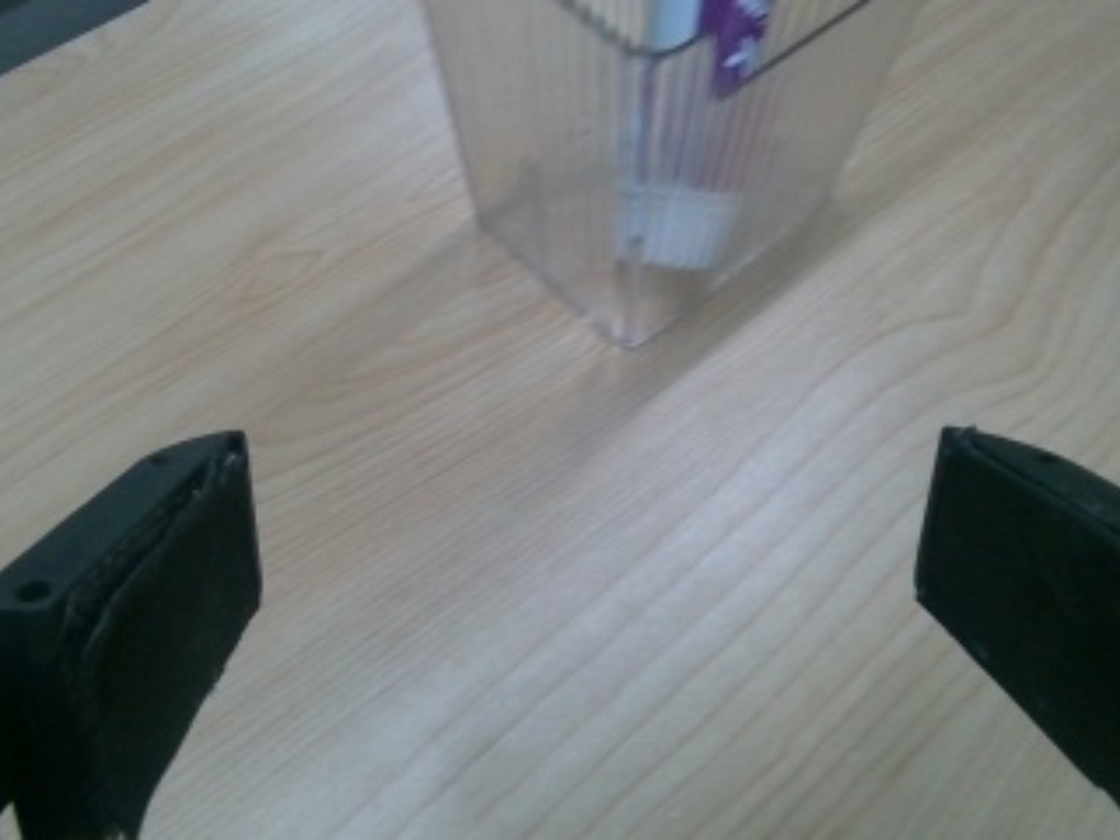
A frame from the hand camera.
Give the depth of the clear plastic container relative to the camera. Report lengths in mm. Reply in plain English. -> 175 millimetres.
